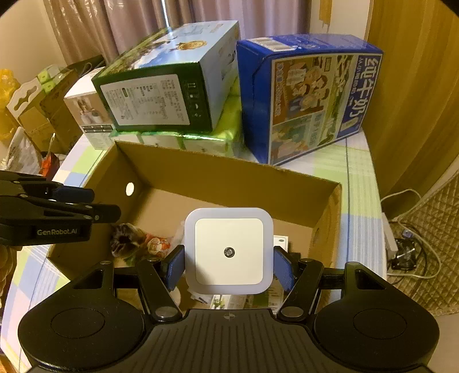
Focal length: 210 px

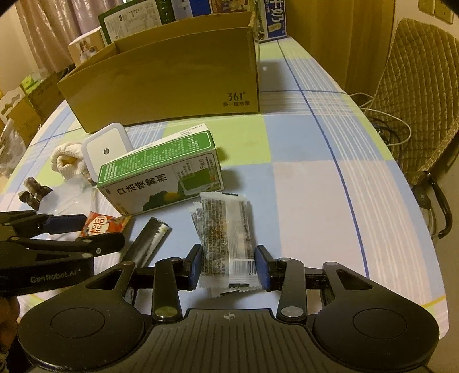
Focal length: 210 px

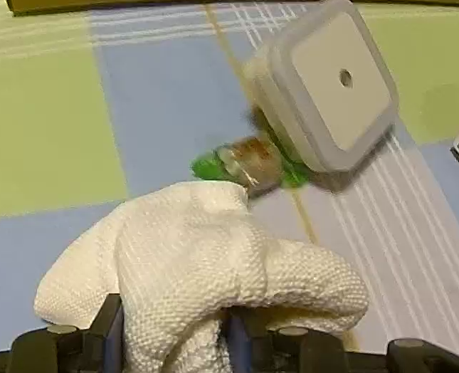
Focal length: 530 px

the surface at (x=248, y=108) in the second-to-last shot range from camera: 285 mm
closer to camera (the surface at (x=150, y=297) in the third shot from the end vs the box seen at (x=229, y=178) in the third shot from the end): The surface at (x=150, y=297) in the third shot from the end
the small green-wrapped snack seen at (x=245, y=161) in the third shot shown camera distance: 221 mm
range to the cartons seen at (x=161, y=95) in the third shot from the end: 277 mm
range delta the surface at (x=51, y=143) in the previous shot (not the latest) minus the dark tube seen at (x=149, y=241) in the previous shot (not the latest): 188 mm
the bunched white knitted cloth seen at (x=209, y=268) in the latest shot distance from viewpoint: 133 mm
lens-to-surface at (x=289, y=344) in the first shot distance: 44 mm
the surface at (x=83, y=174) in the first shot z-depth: 446 mm
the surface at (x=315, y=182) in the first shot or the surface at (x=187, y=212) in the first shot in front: The surface at (x=315, y=182) in the first shot
